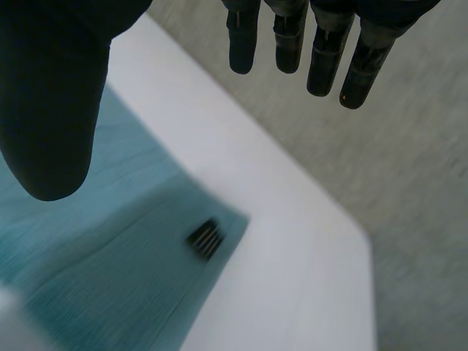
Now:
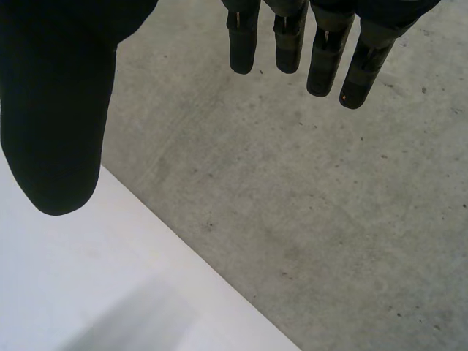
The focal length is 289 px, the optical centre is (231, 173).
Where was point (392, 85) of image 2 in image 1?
out of view
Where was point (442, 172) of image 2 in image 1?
out of view
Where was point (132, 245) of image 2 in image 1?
[156, 66]
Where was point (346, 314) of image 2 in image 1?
[396, 170]
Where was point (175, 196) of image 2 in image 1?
[208, 29]
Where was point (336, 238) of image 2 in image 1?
[401, 77]
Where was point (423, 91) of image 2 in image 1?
out of view
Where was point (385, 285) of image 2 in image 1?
[453, 137]
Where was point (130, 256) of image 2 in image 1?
[152, 74]
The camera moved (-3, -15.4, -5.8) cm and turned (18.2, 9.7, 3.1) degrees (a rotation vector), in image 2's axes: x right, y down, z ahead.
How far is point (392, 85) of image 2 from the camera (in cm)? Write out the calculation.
Match in image 1: out of view, so can't triangulate
Depth ≈ 59.3 cm
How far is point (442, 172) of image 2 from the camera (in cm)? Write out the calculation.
Match in image 1: out of view, so can't triangulate
Depth ≈ 57.9 cm
